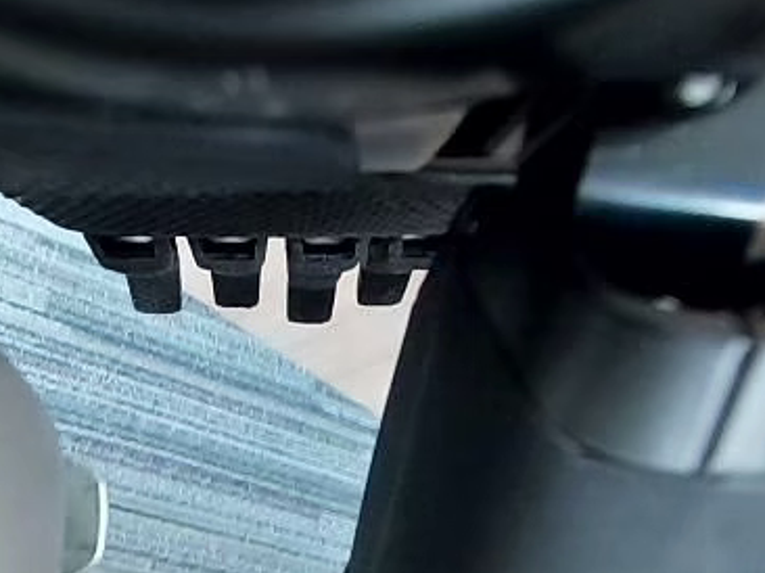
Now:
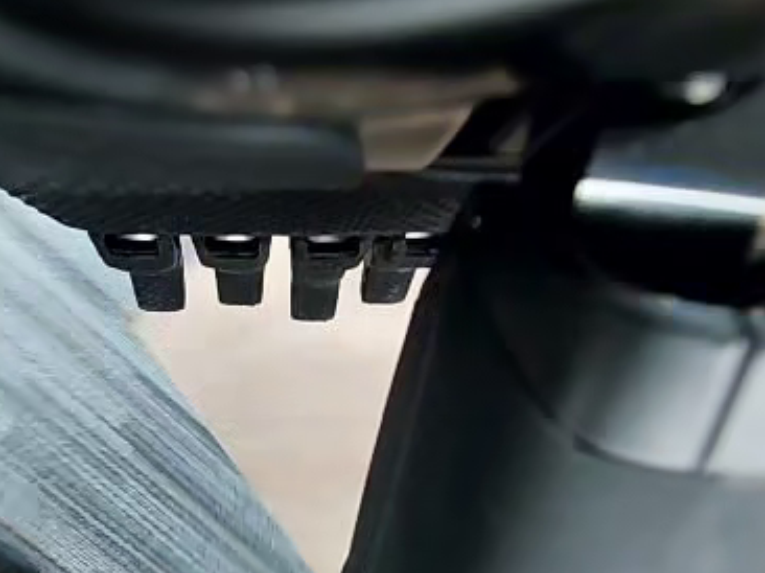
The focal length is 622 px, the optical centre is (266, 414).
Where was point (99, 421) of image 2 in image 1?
[16, 310]
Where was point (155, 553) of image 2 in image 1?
[150, 434]
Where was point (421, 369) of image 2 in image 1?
on the gripper
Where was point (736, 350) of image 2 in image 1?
on the gripper
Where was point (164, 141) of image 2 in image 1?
on the gripper
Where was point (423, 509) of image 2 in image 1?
on the gripper
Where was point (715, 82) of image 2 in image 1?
on the gripper
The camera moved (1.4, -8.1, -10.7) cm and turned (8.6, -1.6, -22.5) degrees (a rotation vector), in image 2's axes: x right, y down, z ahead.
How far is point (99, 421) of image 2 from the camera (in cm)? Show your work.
In image 1: (16, 310)
Lens distortion: small
Corrected for the turn = (16, 310) rotated by (-8.6, 1.6, 22.5) degrees = (80, 321)
Parallax in y = 321 − 421 = -100 px
Pixels from centre = 321 − 414 = -93 px
Depth = (focal length × move down − pixels from centre × move ahead) / parallax = (622 × (-8.1) − (-93) × (-10.7)) / (-100) = (-5038.2 − 995.1) / (-100) = -6033.3 / (-100) = 60.3 cm
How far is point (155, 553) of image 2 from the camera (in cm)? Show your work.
In image 1: (150, 434)
Lens distortion: small
Corrected for the turn = (150, 434) rotated by (-8.6, 1.6, 22.5) degrees = (149, 483)
Parallax in y = 483 − 553 = -70 px
Pixels from centre = 483 − 414 = 69 px
Depth = (focal length × move down − pixels from centre × move ahead) / parallax = (622 × (-8.1) − 69 × (-10.7)) / (-70) = (-5038.2 − (-738.3)) / (-70) = -4299.9 / (-70) = 61.4 cm
